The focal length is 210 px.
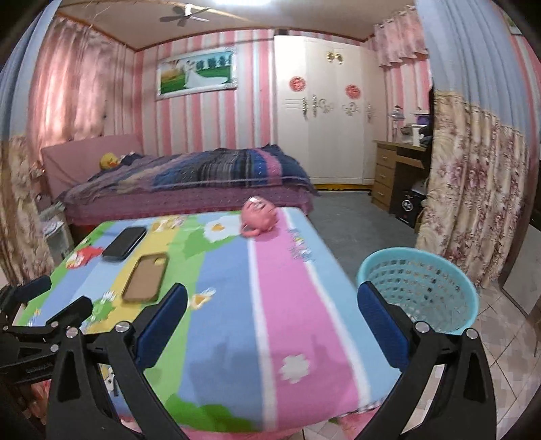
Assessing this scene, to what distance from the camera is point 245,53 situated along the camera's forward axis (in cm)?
239.6

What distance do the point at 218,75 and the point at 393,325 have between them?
3.433 m

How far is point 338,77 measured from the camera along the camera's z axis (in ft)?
7.029

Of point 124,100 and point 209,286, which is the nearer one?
point 209,286

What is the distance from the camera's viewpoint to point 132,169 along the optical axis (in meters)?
1.720

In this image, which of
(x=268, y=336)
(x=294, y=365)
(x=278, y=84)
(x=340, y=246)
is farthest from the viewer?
(x=278, y=84)

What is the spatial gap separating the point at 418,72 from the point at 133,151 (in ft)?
13.281

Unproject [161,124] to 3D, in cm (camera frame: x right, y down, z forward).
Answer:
(-173.5, -155.3, 271.8)

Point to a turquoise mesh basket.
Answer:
[419,291]

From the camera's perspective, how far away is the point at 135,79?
7.540ft

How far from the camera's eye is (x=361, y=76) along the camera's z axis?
6.991 ft

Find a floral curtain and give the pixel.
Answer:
(470, 203)

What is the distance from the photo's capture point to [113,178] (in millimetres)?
1400

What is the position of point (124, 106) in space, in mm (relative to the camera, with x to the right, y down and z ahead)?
(-2298, -1819, 2292)

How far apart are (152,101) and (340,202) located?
321.2cm

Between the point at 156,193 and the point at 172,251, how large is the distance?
0.960 metres

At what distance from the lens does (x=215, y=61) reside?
7.869 ft

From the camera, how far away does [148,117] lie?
8.635 feet
